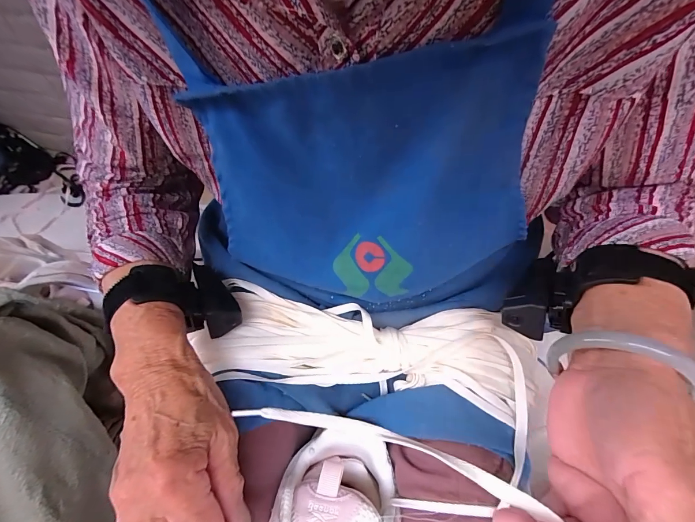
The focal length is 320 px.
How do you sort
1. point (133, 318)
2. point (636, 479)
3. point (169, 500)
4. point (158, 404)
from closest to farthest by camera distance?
point (636, 479) → point (169, 500) → point (158, 404) → point (133, 318)

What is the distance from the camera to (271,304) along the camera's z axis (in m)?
0.322

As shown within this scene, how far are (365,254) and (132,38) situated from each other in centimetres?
20.3

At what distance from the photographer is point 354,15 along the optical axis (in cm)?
15.5

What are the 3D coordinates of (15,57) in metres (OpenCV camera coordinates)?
(-1.055, -0.646, 1.029)

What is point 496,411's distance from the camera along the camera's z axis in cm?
27.1

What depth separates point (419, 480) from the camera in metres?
0.255

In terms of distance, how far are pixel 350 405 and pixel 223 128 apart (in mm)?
285

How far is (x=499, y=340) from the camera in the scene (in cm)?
29.6

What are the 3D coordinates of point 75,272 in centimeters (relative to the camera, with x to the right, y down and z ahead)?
(-45.3, 1.9, 53.9)

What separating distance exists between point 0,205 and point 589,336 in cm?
141.0

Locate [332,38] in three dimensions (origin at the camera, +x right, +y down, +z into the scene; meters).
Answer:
(-0.008, -0.113, 0.164)

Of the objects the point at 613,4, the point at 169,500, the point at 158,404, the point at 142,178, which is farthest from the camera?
the point at 142,178

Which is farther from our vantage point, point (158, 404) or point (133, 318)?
point (133, 318)

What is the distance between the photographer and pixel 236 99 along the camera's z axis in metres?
0.197

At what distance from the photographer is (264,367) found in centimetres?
29.0

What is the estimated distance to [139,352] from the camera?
0.220 metres

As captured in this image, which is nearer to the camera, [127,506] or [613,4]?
[613,4]

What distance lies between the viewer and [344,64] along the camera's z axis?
6.79 inches

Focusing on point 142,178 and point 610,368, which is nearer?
point 610,368

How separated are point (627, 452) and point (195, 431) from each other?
216 mm

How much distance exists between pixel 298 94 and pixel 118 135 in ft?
0.521

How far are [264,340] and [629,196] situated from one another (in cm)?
31.2
